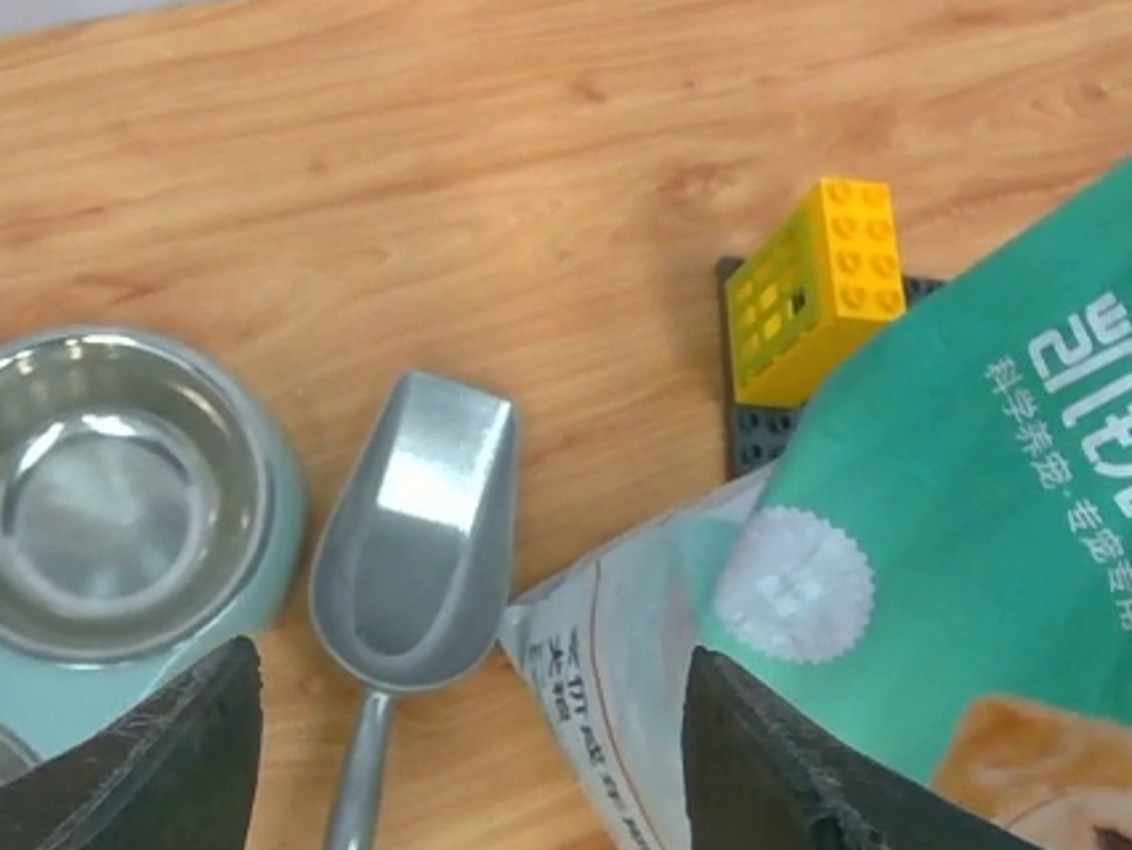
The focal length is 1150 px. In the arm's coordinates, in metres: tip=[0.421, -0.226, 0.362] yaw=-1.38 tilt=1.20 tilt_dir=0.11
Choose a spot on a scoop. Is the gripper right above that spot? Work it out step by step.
Scoop: at (415, 548)
Going straight down, the gripper lands at: (296, 820)
Offset right in the picture ≈ 0.042 m
Offset up in the picture ≈ 0.113 m
Picture right, in the arm's axes = (cos(yaw), sin(yaw)) = (cos(-1.38), sin(-1.38)) = (0.190, -0.982)
Picture up, in the arm's axes = (-sin(yaw), cos(yaw)) = (0.982, 0.190)
Move = offset right × picture right + offset up × picture up = 0.042 × (0.190, -0.982) + 0.113 × (0.982, 0.190) = (0.119, -0.020) m
Target = tip + move = (0.421, -0.226) + (0.119, -0.020) = (0.540, -0.246) m
Length of the move = √(0.119² + (-0.020)²) = 0.121 m
Lined up (within 0.02 m)? 0.121 ≥ 0.02, so no
